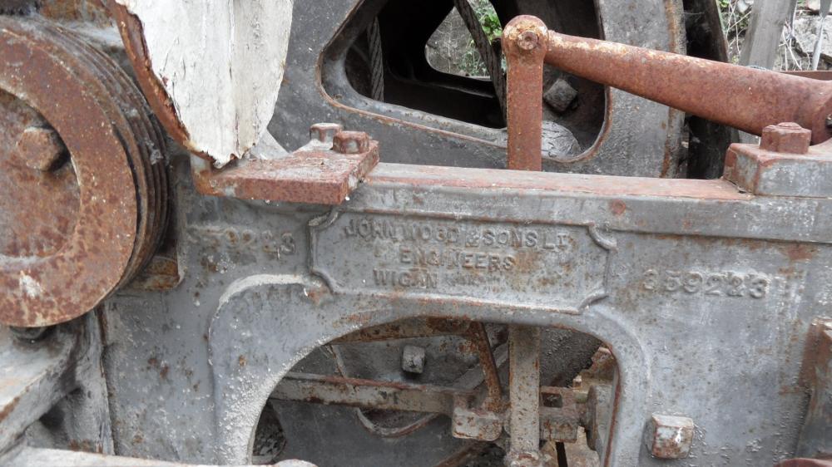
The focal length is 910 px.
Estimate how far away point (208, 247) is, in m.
0.957
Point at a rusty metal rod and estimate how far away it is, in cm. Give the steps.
Location: (524, 90)
Edges: (524, 16), (524, 169)
Size in the image = 169 - 16 = 153 px
Actual size ≈ 16.7 cm
Depth = focal length · actual size / size in the image = 910 · 16.7 / 153 = 99.3 cm
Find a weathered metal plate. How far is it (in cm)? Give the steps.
Location: (462, 260)
Edges: (312, 248), (606, 270)
Size in the image = √((606 - 312)² + (270 - 248)²) = 295 px
Actual size ≈ 29.8 cm
Depth = focal length · actual size / size in the image = 910 · 29.8 / 295 = 91.9 cm
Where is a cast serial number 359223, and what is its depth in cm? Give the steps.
Location: (706, 282)
Edges: (643, 279), (768, 286)
Size in the image = √((768 - 643)² + (286 - 279)²) = 125 px
Actual size ≈ 12.3 cm
Depth = focal length · actual size / size in the image = 910 · 12.3 / 125 = 89.5 cm
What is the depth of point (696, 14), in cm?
117.2
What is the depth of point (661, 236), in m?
0.889
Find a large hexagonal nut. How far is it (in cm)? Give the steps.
Location: (669, 436)
Edges: (644, 435), (692, 437)
Size in the image = √((692 - 644)² + (437 - 435)²) = 48 px
Actual size ≈ 5.0 cm
Depth = focal length · actual size / size in the image = 910 · 5.0 / 48 = 94.8 cm
